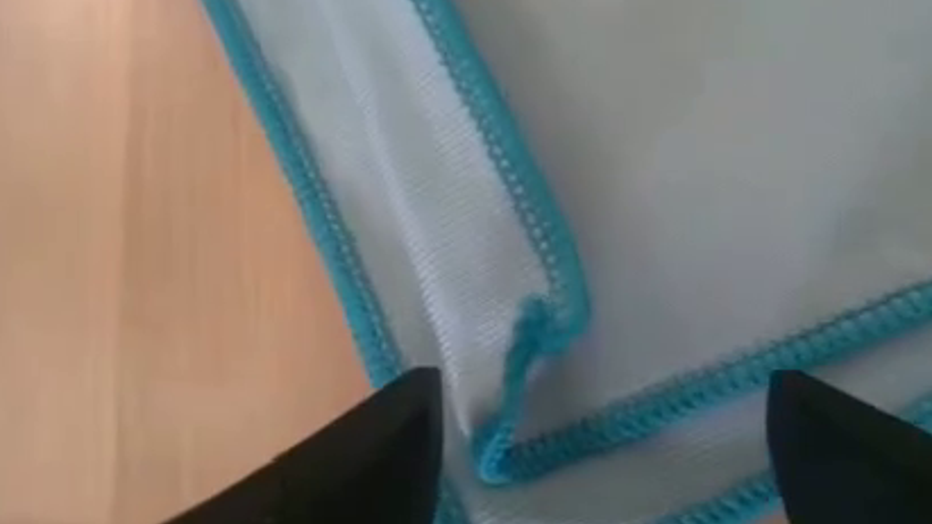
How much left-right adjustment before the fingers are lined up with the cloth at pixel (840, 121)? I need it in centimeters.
3.4cm to the right
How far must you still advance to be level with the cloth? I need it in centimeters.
1.7cm
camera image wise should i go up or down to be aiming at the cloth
up
